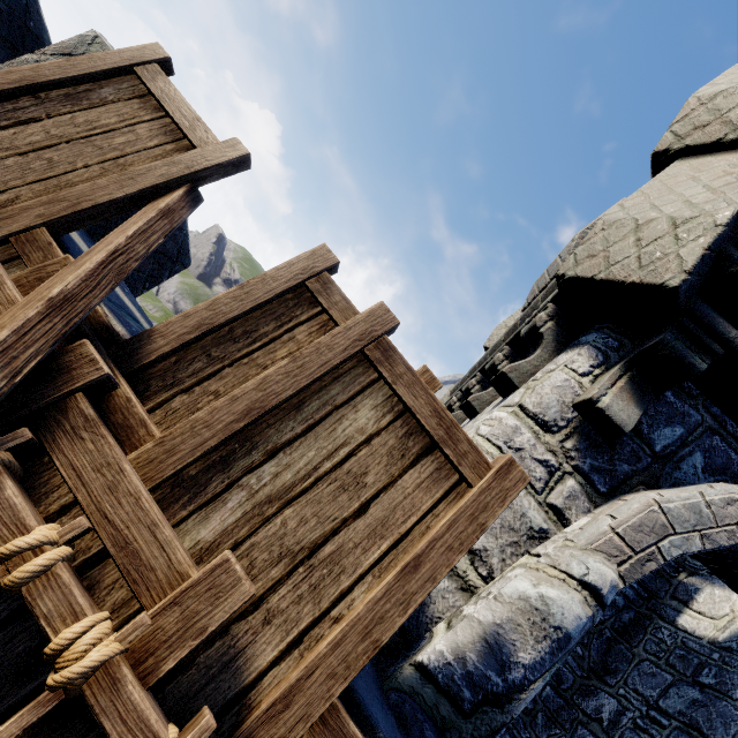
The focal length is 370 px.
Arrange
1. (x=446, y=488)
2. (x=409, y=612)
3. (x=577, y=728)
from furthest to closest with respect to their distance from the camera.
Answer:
(x=577, y=728), (x=446, y=488), (x=409, y=612)

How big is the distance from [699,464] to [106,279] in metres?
3.62

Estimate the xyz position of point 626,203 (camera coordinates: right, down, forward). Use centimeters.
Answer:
(217, -139, 311)

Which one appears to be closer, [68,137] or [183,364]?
[183,364]

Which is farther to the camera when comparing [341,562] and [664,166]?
[664,166]

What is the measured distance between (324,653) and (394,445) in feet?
2.75

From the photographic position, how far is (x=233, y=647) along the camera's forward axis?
1.34 metres

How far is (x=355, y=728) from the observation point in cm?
132

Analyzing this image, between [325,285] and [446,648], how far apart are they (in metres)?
2.05

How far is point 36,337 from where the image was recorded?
1201 millimetres

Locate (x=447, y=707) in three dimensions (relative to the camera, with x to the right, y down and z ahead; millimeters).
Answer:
(379, 1623, 1770)

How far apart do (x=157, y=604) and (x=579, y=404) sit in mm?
2550

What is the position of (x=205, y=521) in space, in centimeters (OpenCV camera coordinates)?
(-65, 61, 146)

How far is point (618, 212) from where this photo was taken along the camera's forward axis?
120 inches

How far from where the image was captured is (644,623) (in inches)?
217

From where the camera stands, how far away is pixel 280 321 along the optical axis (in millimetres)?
2039

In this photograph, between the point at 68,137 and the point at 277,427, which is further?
the point at 68,137

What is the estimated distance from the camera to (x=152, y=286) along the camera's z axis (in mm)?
3865

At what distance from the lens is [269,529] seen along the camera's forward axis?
151 cm

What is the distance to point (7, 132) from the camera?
2.06 metres

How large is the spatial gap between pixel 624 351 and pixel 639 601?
531cm

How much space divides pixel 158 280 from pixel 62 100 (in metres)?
1.81

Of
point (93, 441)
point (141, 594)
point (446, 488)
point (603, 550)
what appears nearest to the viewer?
point (141, 594)
